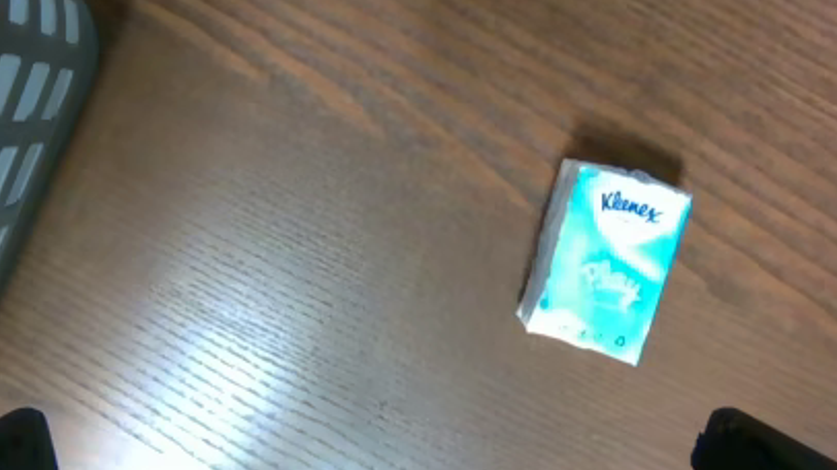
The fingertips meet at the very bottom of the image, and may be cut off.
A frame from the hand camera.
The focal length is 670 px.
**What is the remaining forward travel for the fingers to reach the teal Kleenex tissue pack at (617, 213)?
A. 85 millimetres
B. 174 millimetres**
B.

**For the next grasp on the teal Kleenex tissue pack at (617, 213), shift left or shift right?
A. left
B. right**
B.

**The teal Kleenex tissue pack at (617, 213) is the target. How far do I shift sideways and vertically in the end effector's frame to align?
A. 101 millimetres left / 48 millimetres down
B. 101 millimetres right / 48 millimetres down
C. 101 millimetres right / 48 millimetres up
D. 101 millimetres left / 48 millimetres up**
B.

